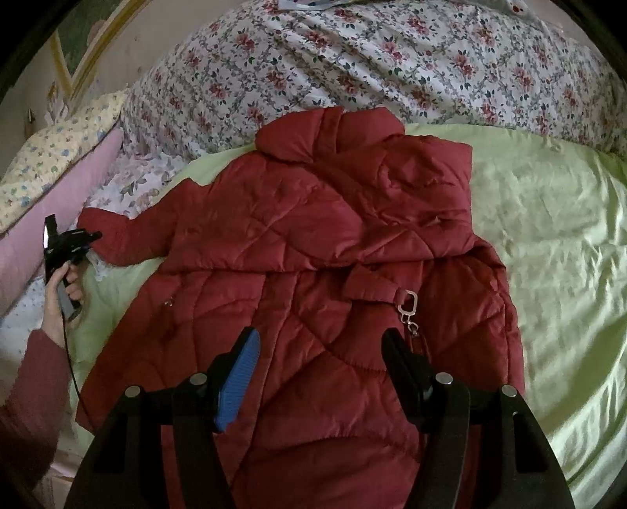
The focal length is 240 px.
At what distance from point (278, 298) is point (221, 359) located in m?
0.155

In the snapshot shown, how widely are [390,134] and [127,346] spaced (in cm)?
50.3

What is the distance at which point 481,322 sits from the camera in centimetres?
14.6

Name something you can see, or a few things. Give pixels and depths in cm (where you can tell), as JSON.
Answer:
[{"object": "green sheet", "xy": [557, 243]}, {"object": "red quilted coat", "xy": [314, 255], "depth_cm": 23.4}, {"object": "metal clip", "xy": [408, 309], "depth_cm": 18.9}, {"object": "pale flowered pillow", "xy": [55, 157]}, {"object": "flowered quilt", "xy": [372, 63]}, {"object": "pink cushion", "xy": [25, 251]}]

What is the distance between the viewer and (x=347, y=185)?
0.888 ft

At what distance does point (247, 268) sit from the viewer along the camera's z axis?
0.261 metres

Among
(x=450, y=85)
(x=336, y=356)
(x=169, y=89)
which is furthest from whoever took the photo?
(x=169, y=89)

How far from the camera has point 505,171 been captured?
26.9 cm

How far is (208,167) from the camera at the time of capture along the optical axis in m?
0.506

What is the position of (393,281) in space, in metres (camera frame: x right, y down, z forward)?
(0.066, 0.012, 0.205)

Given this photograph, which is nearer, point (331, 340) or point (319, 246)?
point (331, 340)

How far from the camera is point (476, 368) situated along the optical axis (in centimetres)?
12.5

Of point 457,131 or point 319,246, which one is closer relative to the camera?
point 319,246

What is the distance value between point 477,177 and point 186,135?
668mm

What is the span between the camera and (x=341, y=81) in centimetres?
35.6

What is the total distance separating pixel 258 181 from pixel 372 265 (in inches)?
8.00

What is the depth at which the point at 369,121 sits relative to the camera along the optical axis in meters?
0.326

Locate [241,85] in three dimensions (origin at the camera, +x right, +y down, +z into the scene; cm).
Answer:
(-16.2, -38.9, 38.5)
